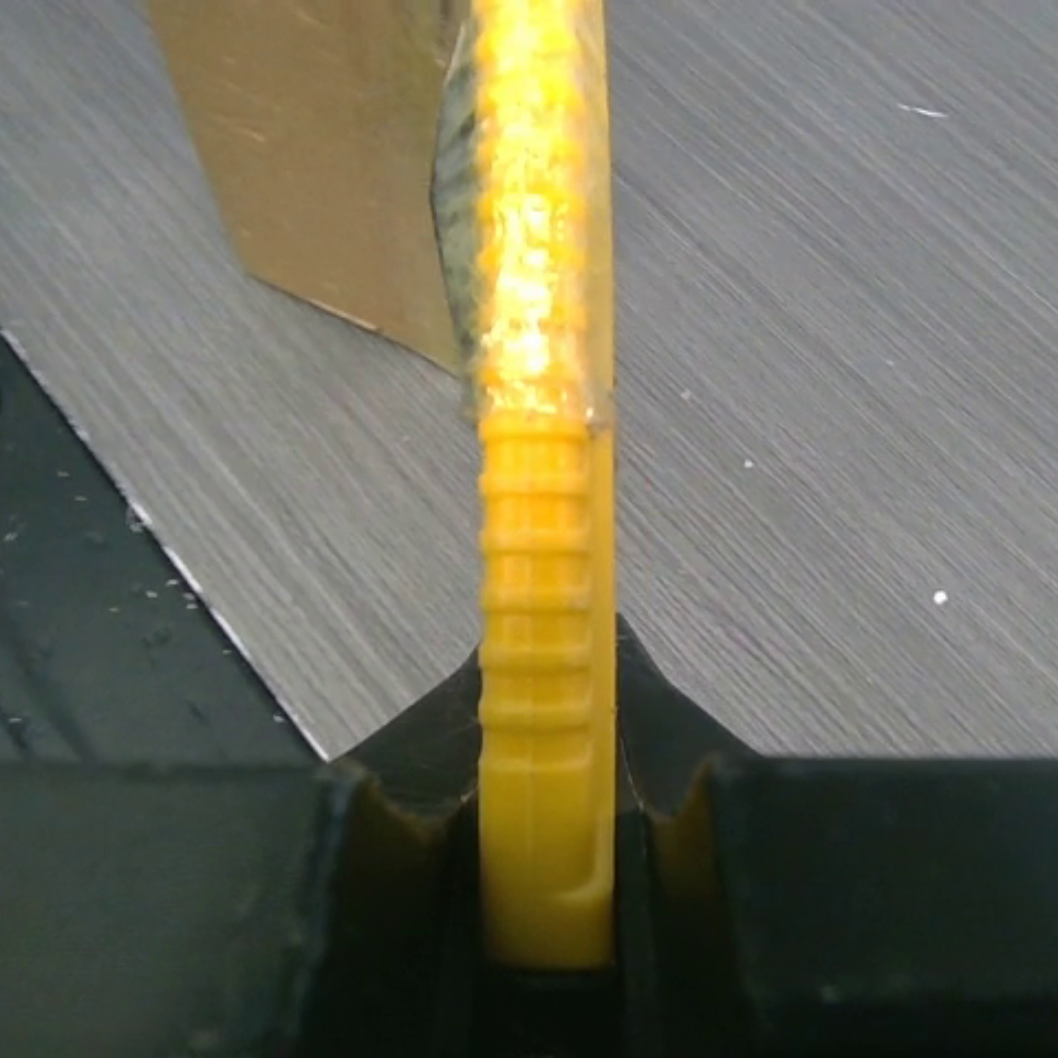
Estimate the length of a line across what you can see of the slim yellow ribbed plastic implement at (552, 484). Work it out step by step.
True span ≈ 1.1 cm
Edge pixels: (482, 485), (612, 484)
Apparent span = √((612 - 482)² + (485 - 484)²) = 130 px
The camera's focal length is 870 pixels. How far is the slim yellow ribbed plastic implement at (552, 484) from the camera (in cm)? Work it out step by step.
Depth = focal length · true span / apparent span = 870 · 1.1 / 130 = 7.4 cm
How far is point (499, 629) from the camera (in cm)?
7.1
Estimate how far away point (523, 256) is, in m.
0.07
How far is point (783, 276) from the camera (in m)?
0.34
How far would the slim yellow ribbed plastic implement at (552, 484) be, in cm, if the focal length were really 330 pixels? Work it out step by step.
Depth = focal length · true span / apparent span = 330 · 1.1 / 130 = 2.8 cm
